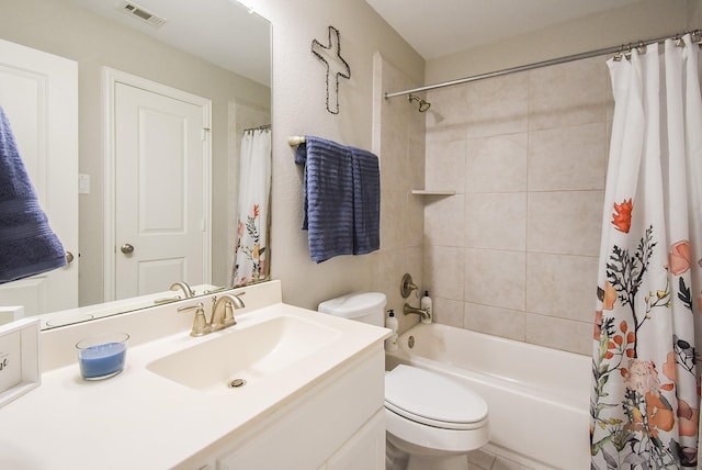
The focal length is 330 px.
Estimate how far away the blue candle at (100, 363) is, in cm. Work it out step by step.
Edges: (79, 360), (125, 360)
Physical size ≈ 10.2 cm
Apparent size = 125 - 79 = 46 px
Distance = focal length × physical size / apparent size = 330 × 10.2 / 46 = 73.2 cm
